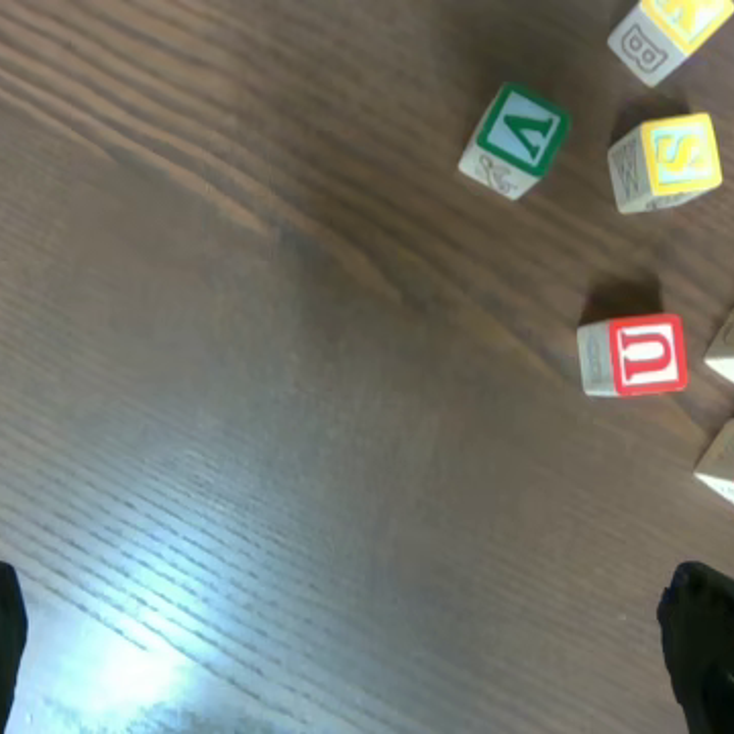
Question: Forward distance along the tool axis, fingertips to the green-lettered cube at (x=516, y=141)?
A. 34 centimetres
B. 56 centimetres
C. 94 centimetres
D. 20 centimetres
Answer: D. 20 centimetres

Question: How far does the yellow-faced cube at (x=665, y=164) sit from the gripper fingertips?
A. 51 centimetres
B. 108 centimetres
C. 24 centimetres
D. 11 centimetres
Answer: C. 24 centimetres

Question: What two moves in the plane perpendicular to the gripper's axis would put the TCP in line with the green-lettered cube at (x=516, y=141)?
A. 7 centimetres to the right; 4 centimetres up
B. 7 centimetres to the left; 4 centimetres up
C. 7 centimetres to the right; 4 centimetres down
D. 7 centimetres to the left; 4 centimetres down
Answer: A. 7 centimetres to the right; 4 centimetres up

